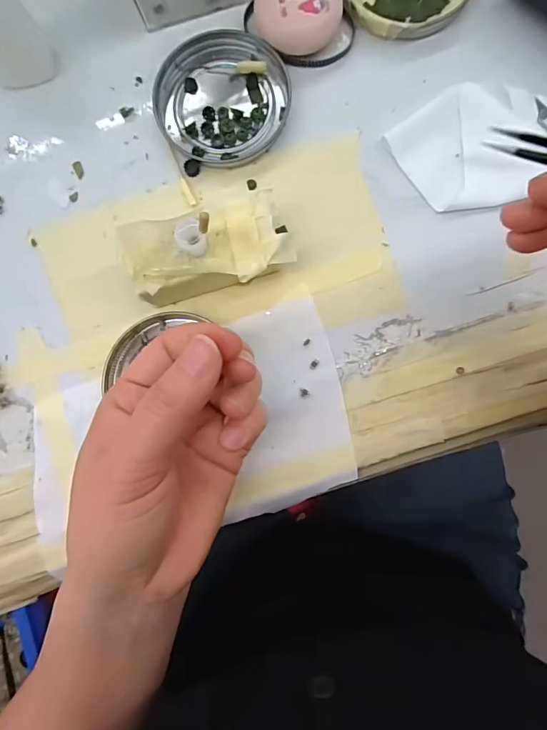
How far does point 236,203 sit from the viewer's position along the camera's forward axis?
21.2cm

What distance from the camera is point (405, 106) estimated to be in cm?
24.1

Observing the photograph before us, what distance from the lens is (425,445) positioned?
0.230 metres

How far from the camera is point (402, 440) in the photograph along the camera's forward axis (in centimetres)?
23.1

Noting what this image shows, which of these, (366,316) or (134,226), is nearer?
(134,226)

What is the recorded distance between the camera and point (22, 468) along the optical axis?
0.796 feet

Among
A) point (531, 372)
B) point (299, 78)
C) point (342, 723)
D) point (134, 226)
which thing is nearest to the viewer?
point (342, 723)

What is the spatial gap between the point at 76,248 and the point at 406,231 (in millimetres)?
196

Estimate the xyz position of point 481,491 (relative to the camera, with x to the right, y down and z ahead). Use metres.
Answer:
(0.203, 0.124, 0.403)

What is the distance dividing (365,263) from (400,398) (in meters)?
0.079

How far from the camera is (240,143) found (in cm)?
24.9

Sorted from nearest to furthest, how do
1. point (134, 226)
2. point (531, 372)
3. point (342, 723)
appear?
point (342, 723) → point (134, 226) → point (531, 372)

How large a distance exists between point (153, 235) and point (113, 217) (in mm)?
59

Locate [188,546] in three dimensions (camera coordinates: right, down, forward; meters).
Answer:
(-0.037, 0.079, 0.179)

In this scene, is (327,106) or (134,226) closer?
(134,226)

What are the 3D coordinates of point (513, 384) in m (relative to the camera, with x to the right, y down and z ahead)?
(0.131, 0.011, 0.226)

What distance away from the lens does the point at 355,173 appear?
0.244 meters

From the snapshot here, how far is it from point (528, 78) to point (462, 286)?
0.407 feet

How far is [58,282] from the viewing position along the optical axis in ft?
0.814

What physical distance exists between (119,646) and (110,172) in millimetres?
253

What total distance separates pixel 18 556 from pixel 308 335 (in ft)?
0.686

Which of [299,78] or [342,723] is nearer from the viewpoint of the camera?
[342,723]

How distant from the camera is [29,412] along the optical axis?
24.5 cm
